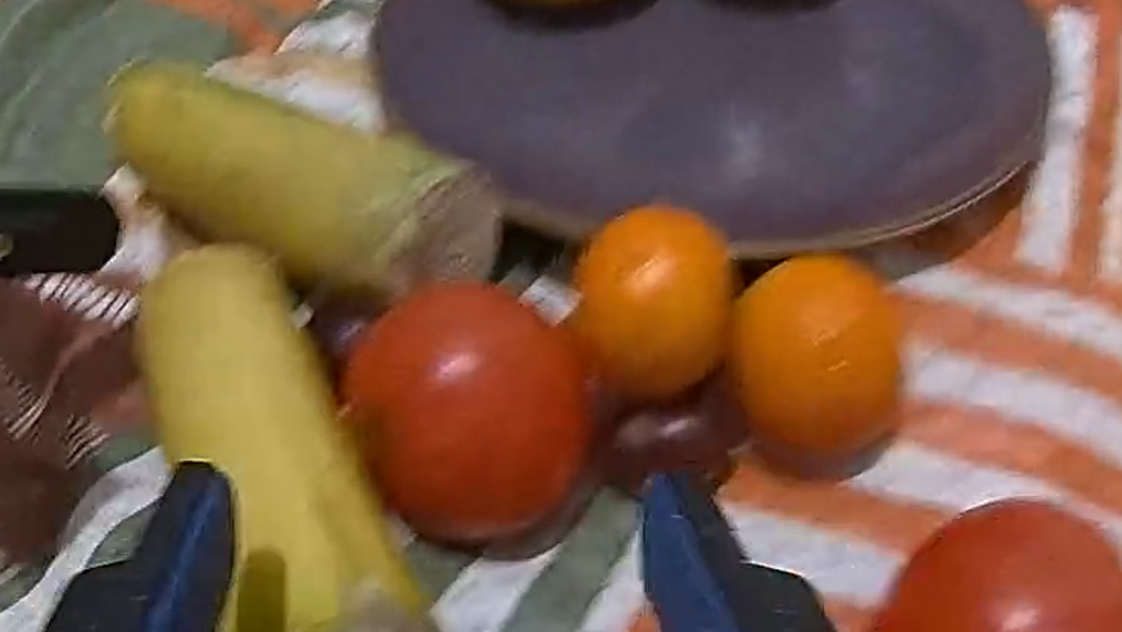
Can the hand, opened 0.07 m, get around the red fruit at pixel column 471, row 403?
A: No
B: Yes
-> B: Yes
